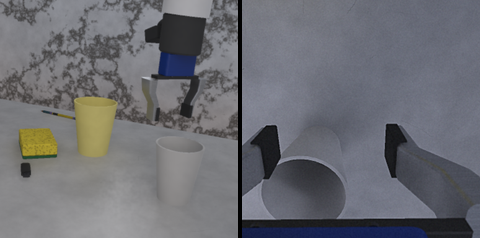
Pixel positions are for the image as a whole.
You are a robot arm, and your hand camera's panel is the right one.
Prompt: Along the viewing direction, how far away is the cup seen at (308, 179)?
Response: 245 mm.

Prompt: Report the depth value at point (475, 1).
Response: 223 mm.

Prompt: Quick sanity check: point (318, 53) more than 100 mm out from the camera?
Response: Yes.

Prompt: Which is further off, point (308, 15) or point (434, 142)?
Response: Point (434, 142).

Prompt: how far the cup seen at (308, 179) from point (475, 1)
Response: 262 mm.

